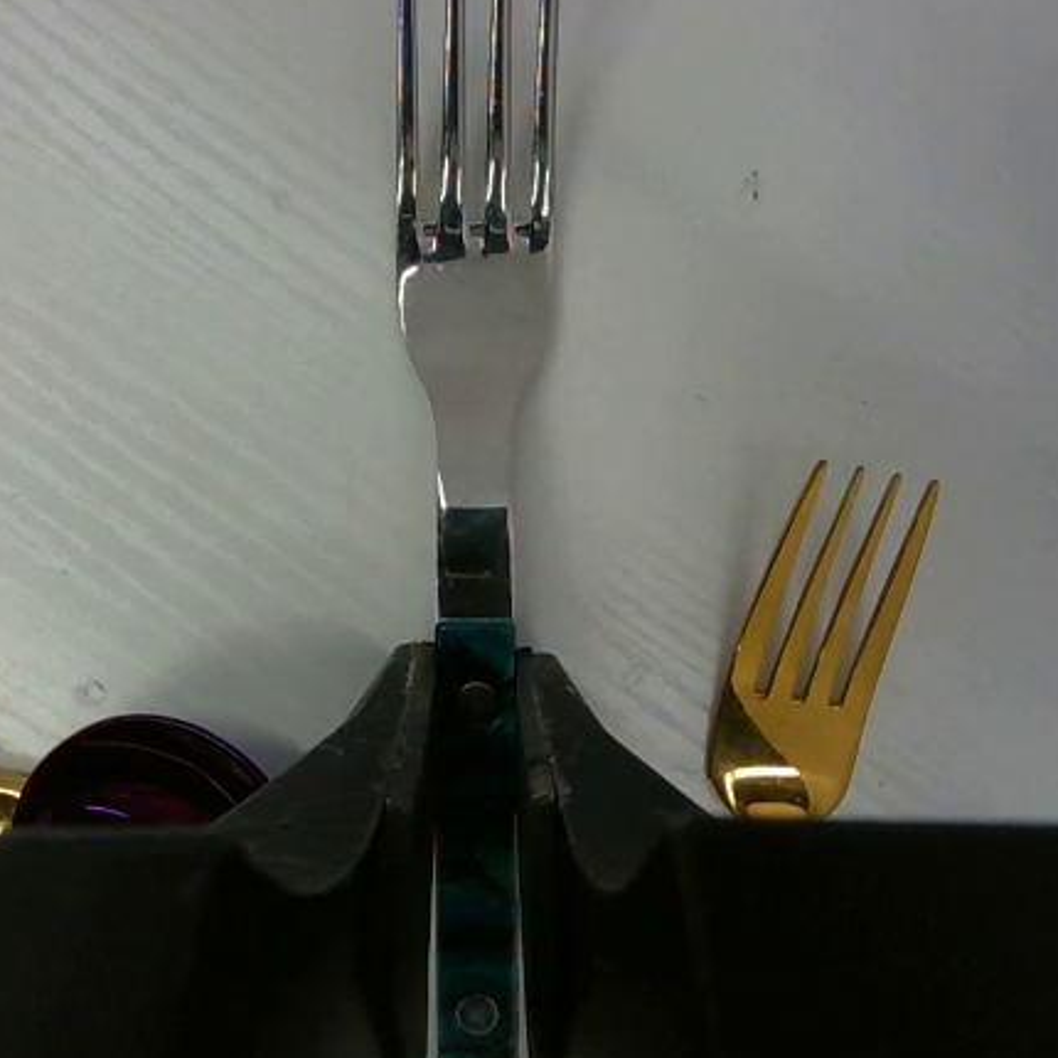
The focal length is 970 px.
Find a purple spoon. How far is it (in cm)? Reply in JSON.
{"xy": [141, 761], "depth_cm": 13.1}
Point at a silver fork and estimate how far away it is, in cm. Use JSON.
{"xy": [476, 318], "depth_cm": 14.9}
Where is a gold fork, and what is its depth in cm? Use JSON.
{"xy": [825, 650], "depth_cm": 15.4}
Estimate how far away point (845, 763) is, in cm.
15.4
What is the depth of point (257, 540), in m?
0.152
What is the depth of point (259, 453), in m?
0.151
